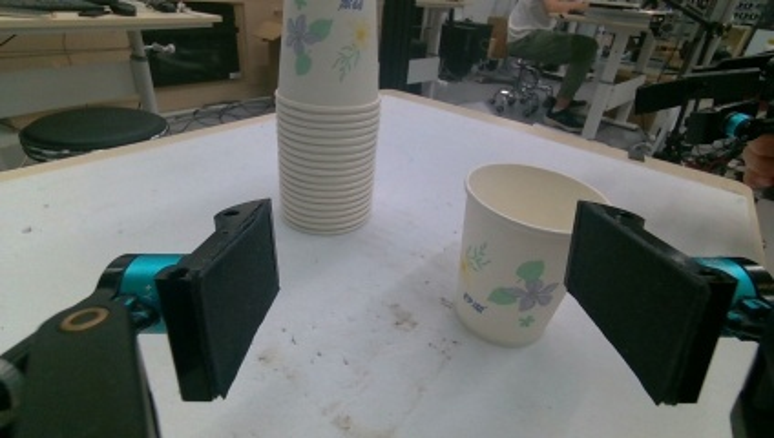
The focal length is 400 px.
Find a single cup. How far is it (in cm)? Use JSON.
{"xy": [521, 254], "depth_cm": 17.9}
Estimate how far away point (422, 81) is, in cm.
272.9
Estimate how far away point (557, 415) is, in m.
0.182
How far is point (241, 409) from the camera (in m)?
0.171
